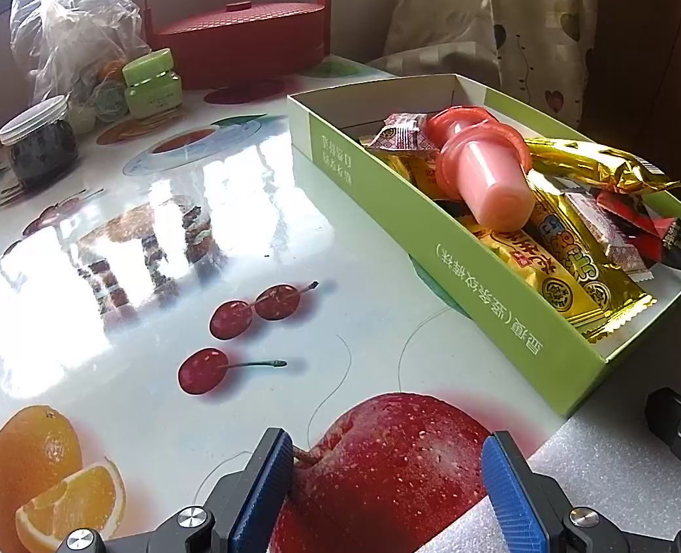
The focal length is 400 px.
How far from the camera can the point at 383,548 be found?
0.097m

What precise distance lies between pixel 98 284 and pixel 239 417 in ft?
0.364

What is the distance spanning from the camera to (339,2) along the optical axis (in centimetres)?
60.0

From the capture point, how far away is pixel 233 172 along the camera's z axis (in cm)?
24.6

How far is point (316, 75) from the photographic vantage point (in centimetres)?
40.4

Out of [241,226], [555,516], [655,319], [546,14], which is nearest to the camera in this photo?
[555,516]

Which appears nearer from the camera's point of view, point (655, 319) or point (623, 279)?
point (655, 319)

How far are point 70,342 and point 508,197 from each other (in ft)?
0.657

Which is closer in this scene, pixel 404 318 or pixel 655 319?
pixel 655 319

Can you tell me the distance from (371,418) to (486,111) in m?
0.175

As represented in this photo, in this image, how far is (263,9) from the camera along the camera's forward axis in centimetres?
39.2

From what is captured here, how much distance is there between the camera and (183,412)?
0.426 ft

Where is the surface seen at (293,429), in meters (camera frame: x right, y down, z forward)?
(-0.016, 0.050, 0.126)

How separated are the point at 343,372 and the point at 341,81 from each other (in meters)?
0.340

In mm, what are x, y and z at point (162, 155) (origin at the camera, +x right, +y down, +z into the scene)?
(-135, -94, 274)

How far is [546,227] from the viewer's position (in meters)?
0.168

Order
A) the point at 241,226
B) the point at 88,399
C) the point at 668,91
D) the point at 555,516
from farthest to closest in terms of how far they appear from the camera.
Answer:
the point at 668,91, the point at 241,226, the point at 88,399, the point at 555,516

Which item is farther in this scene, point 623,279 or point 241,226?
point 241,226

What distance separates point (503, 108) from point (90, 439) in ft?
1.039

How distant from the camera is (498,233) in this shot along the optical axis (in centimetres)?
16.3

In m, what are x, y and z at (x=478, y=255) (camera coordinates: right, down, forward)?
(0.048, -0.008, 0.136)

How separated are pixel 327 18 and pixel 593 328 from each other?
49.3cm

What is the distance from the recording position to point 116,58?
34.1 centimetres
